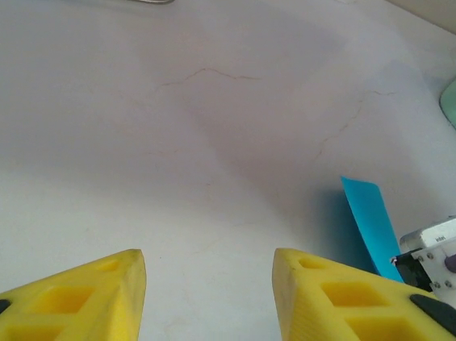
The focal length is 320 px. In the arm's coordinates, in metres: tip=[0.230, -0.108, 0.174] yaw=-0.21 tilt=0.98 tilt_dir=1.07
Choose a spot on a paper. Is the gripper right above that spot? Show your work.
Paper: pixel (369, 224)
Where the gripper would land: (120, 290)
Offset right in the image ≈ 0.231 m
Offset up in the image ≈ 0.061 m
Image right, in the arm's axes = (cos(yaw), sin(yaw)) = (cos(-0.21), sin(-0.21)) = (0.978, -0.208)
Image up, in the arm's axes = (-sin(yaw), cos(yaw)) = (0.208, 0.978)
Move = offset right · image right + offset up · image up = 0.231 · (0.978, -0.208) + 0.061 · (0.208, 0.978) = (0.239, 0.012) m
Goal = tip + move = (0.230, -0.108) + (0.239, 0.012) = (0.469, -0.096) m
Length of the move = √(0.239² + 0.012²) = 0.239 m
Lined up (within 0.02 m)? 0.239 ≥ 0.02, so no
